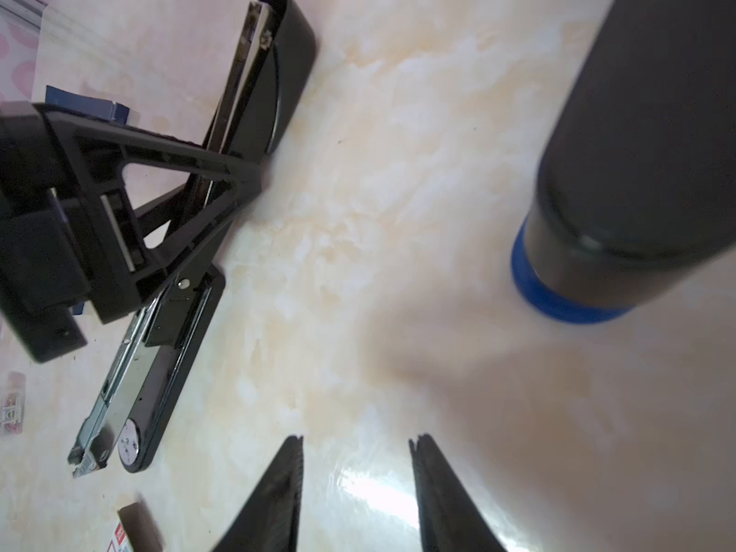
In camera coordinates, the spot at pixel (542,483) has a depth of 100 mm.
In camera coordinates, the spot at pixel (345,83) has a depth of 151 mm.
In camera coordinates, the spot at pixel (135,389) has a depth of 184 mm.
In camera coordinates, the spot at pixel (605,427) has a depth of 94 mm.
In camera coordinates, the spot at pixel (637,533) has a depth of 89 mm.
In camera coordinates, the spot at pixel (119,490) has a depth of 225 mm.
